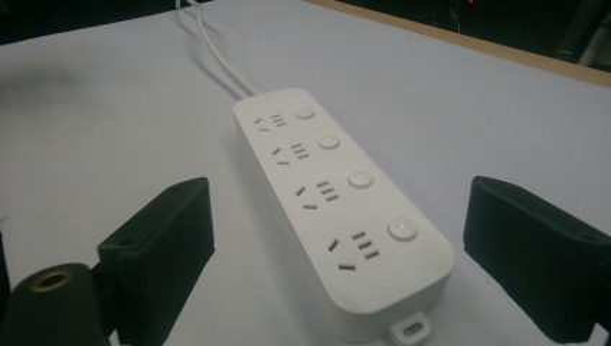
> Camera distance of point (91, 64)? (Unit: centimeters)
40.3 centimeters
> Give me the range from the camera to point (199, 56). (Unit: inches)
16.1 inches
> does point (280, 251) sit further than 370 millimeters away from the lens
No
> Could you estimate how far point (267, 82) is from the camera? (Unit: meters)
0.347 meters
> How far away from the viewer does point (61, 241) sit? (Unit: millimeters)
198 millimeters
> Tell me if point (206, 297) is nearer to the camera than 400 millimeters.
Yes
